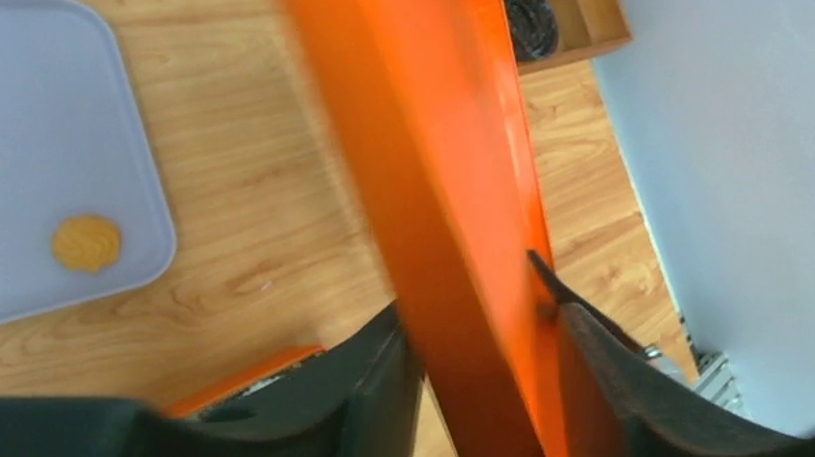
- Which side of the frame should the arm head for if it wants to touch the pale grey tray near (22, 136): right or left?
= left
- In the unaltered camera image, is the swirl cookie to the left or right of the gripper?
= left
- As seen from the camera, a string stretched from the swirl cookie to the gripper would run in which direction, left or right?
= right
